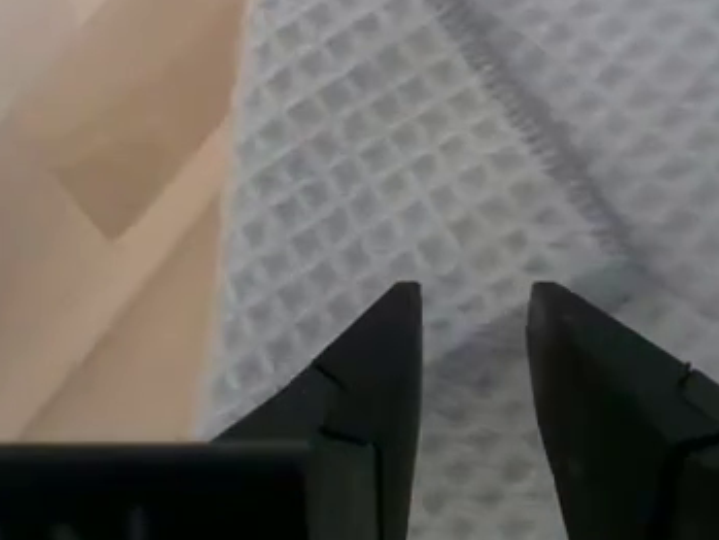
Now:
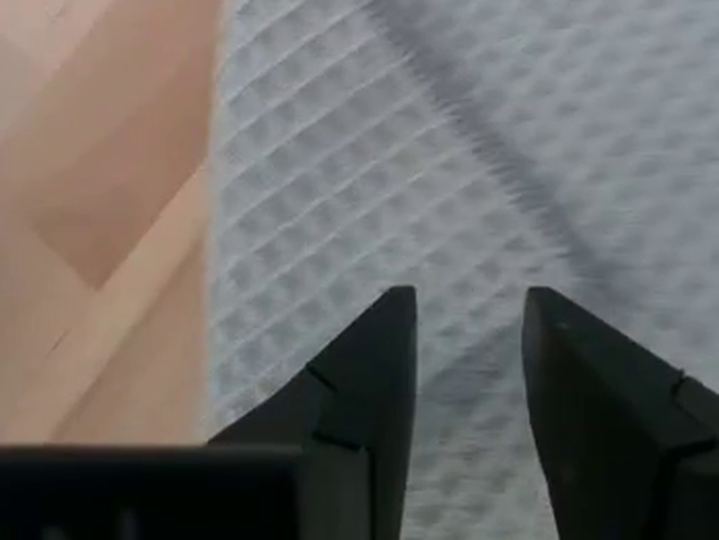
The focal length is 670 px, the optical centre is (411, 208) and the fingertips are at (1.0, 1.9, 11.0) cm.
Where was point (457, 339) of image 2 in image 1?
[476, 314]
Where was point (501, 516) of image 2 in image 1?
[512, 507]
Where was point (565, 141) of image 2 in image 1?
[610, 109]
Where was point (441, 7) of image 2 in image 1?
out of view
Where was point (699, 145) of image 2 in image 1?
out of view
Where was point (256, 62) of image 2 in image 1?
[285, 12]
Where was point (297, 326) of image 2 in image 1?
[309, 292]
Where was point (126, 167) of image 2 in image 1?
[155, 114]
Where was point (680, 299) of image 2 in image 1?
out of view
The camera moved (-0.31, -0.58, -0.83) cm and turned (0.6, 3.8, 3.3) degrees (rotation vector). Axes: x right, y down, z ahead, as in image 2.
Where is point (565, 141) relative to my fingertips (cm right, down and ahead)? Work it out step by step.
Match in image 1: (610, 109)
Lens distortion: small
With the camera's turn undone = (610, 109) rotated by (-0.6, -3.8, -3.3) degrees = (557, 108)
Disparity in y = 108 - 141 = -33 px
Pixels from centre = 108 - 208 = -100 px
Depth = (focal length · move down - pixels from centre · move ahead) / disparity = (670 · (-0.58) - (-100) · (-0.83)) / (-33) = (-388.6 - 83) / (-33) = -471.6 / (-33) = 14.3 cm
Right of the camera = (x - centre x) · depth / focal length = (565 - 411) · 14.3 / 670 = 3.3 cm
Down from the camera = (y - centre y) · depth / focal length = (141 - 208) · 14.3 / 670 = -1.4 cm
Offset = (right, down, depth) - fingertips = (3.3, -1.4, 14.3) - (1.0, 1.9, 11.0) = (2.3, -3.3, 3.3) cm
Between the fingers? no
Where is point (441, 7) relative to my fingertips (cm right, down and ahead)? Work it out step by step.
Match in image 1: out of view, so can't triangulate
Estimated depth ≈ 14.3 cm
Right of the camera = (x - centre x) · depth / focal length = (441 - 411) · 14.3 / 670 = 0.6 cm
Down from the camera = (y - centre y) · depth / focal length = (7 - 208) · 14.3 / 670 = -4.3 cm
Offset = (right, down, depth) - fingertips = (0.6, -4.3, 14.3) - (1.0, 1.9, 11.0) = (-0.4, -6.2, 3.3) cm
Between the fingers? no
